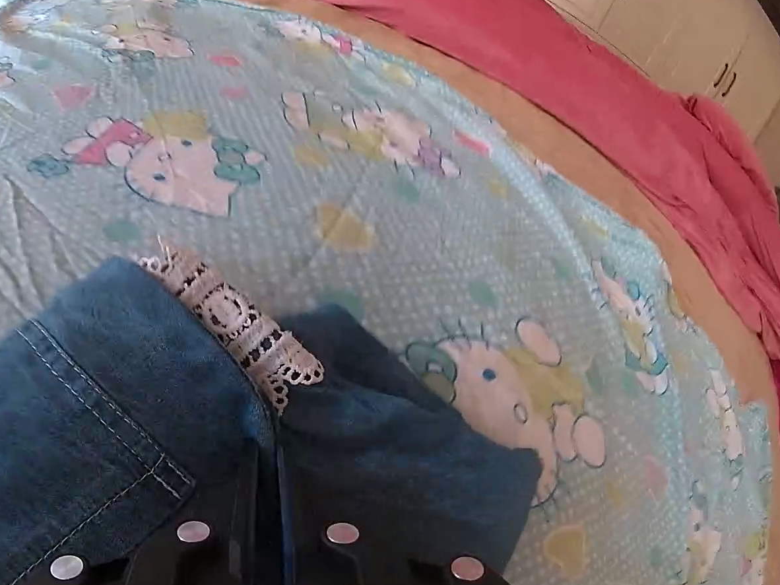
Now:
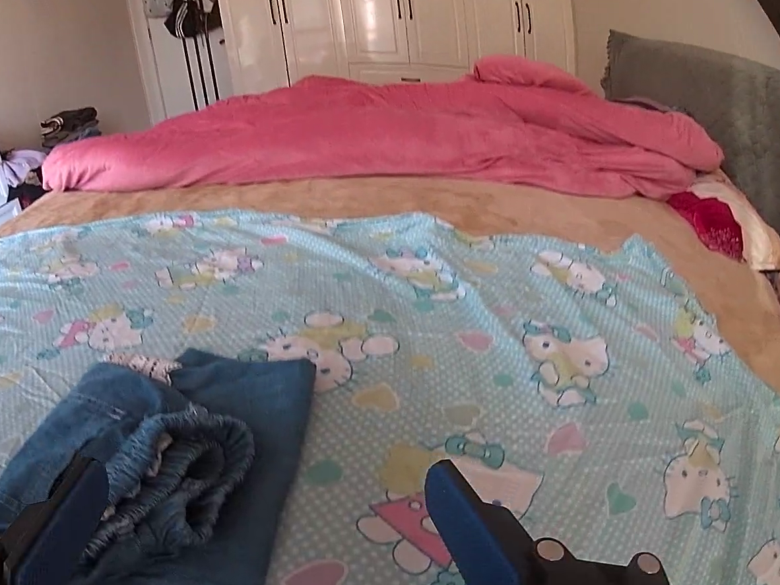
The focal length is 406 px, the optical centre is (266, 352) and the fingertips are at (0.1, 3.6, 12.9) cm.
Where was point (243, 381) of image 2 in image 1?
[435, 466]
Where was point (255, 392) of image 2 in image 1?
[454, 501]
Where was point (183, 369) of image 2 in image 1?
[325, 384]
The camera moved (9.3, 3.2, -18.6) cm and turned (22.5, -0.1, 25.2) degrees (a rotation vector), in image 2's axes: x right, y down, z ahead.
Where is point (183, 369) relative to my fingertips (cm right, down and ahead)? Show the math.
In image 1: (325, 384)
Lens distortion: small
Without the rotation = (325, 384) rotated by (-22.5, 0.1, -25.2) degrees = (378, 520)
Disparity in x = 378 − 183 = 195 px
Pixels from centre = 378 − 266 = 112 px
Depth = (focal length × move right − pixels from centre × move ahead) ÷ disparity = (406 × 9.3 − 112 × (-18.6)) ÷ 195 = (3775.8 − (-2083.2)) ÷ 195 = 5859 ÷ 195 = 30.0 cm
Right of the camera = (x − centre x) × depth ÷ focal length = (183 − 266) × 30.0 ÷ 406 = -6.1 cm
Down from the camera = (y − centre y) × depth ÷ focal length = (369 − 352) × 30.0 ÷ 406 = 1.3 cm
From the fingertips = (right, down, depth) − fingertips = (-6.1, 1.3, 30.0) − (0.1, 3.6, 12.9) = (-6.2, -2.3, 17.1) cm
If I closed now, would that point be between the fingertips? no
